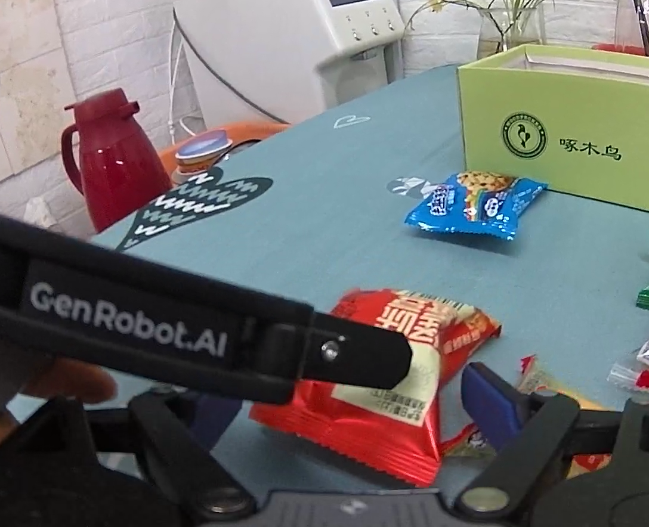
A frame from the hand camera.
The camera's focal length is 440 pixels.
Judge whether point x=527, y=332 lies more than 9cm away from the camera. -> yes
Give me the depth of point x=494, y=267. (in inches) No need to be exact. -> About 9in.
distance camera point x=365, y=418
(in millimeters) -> Estimated at 143mm.
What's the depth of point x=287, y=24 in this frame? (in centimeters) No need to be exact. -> About 71cm from the camera.
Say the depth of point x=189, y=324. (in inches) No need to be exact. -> Depth: 3in.
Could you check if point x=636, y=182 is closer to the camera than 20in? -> yes
